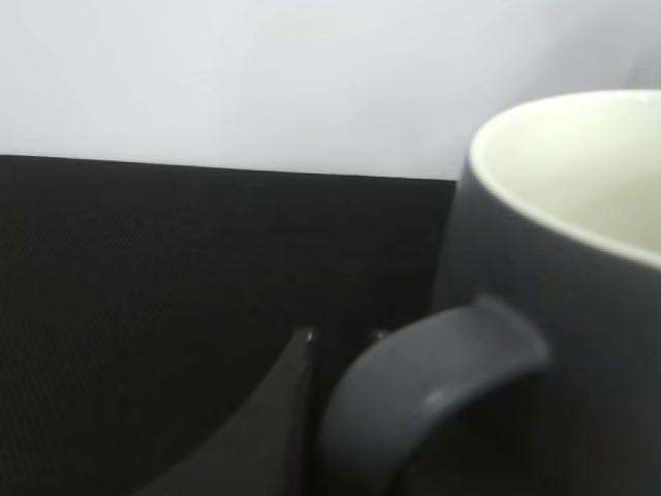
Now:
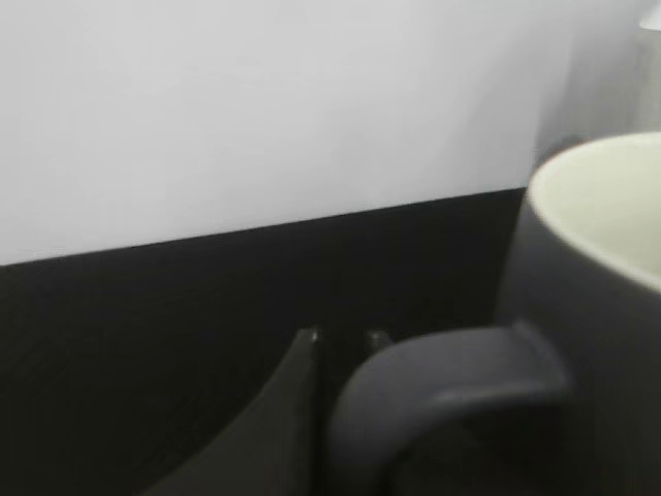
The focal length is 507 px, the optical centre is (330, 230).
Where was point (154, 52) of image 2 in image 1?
out of view
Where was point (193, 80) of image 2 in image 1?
out of view
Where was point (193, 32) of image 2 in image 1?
out of view
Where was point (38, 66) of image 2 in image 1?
out of view
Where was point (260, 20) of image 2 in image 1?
out of view
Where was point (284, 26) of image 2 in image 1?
out of view
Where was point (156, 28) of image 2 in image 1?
out of view
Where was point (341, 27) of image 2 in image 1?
out of view
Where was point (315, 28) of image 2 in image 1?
out of view
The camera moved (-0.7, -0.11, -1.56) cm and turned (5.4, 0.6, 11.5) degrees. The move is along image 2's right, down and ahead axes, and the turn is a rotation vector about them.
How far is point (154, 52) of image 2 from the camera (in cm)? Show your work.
Match in image 1: out of view, so can't triangulate
Estimated depth ≈ 35.1 cm
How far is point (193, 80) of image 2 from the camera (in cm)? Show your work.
Match in image 1: out of view, so can't triangulate
Estimated depth ≈ 36.6 cm
